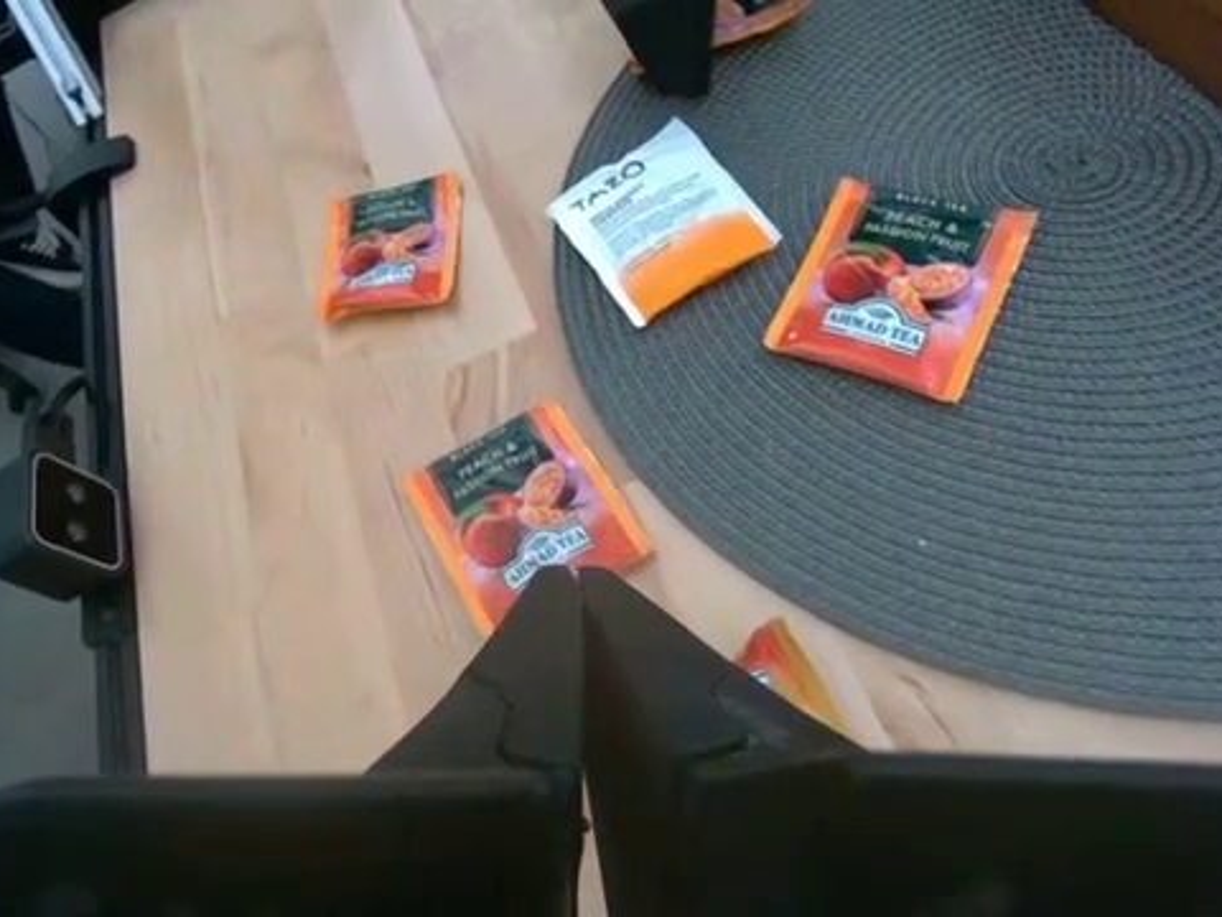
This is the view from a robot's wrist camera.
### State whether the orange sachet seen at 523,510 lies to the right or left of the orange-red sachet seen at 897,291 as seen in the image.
Left.

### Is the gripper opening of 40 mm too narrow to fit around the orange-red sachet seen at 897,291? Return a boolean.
True

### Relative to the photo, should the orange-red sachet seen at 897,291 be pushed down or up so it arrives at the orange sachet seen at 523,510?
Down.

